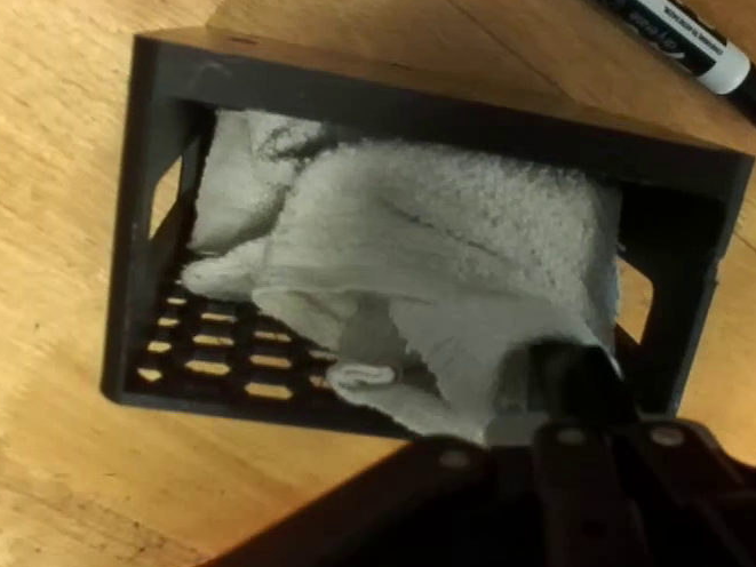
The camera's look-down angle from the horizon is 72°.
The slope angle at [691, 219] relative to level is 84°.
